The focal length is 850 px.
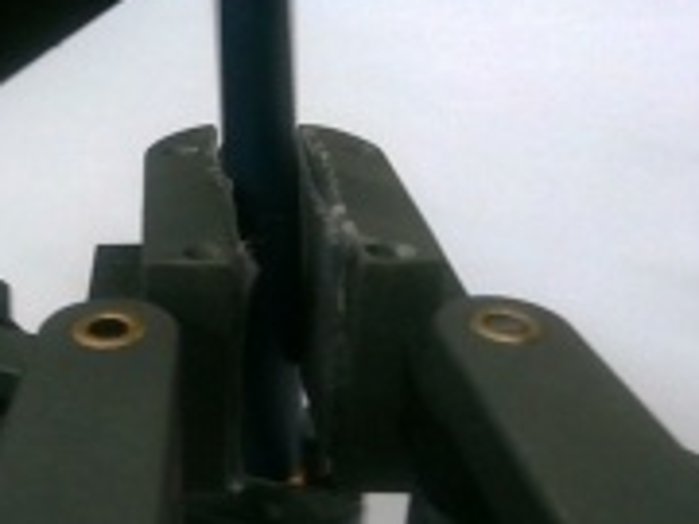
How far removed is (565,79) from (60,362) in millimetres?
291

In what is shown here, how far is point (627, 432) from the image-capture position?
0.215ft

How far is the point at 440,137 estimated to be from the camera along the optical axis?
0.317 meters

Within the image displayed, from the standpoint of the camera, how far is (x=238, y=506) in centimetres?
10.1

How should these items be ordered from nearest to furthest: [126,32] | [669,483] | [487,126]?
[669,483] < [487,126] < [126,32]

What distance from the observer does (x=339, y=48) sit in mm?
394

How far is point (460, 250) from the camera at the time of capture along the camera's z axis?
268 millimetres

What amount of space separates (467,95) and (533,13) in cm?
6.2

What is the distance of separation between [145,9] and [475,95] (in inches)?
10.22

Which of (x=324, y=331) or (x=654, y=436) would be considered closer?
(x=654, y=436)

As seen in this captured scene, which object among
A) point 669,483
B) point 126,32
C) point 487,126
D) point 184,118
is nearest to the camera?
point 669,483

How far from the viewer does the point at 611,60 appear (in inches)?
12.97

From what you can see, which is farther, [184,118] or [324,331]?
[184,118]

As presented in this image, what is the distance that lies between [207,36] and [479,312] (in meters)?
0.397

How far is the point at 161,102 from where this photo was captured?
1.315 feet

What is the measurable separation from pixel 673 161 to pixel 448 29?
0.138 meters

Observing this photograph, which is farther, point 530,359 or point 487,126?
point 487,126

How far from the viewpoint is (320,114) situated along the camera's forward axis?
0.353m

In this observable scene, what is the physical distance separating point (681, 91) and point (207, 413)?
0.264 metres

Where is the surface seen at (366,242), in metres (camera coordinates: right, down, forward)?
(0.001, -0.002, 0.084)

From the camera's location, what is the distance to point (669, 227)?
25.5cm

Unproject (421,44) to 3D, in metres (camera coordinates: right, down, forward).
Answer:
(0.030, -0.095, 0.377)

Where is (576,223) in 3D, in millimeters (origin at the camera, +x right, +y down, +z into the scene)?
(65, -12, 265)
